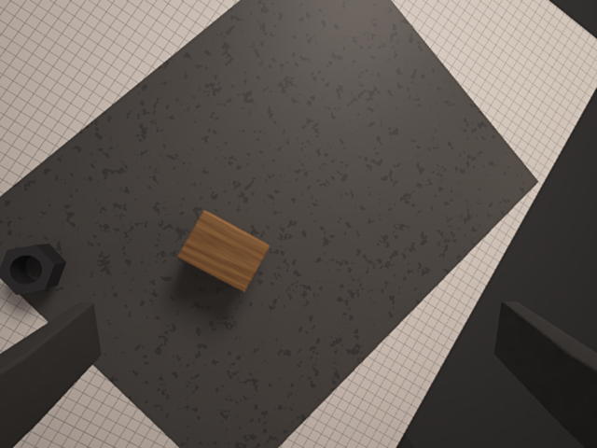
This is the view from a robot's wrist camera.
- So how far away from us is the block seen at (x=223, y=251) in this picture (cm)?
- Approx. 24.4 centimetres.
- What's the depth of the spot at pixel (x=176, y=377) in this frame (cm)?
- Approx. 27.4 centimetres.
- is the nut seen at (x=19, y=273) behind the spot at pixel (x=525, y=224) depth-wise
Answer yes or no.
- No.
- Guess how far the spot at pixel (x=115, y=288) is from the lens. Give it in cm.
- Approx. 26.8 centimetres.
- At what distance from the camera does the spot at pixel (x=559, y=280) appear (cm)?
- Approx. 116.6 centimetres.
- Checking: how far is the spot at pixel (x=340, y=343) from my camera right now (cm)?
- Approx. 29.4 centimetres.
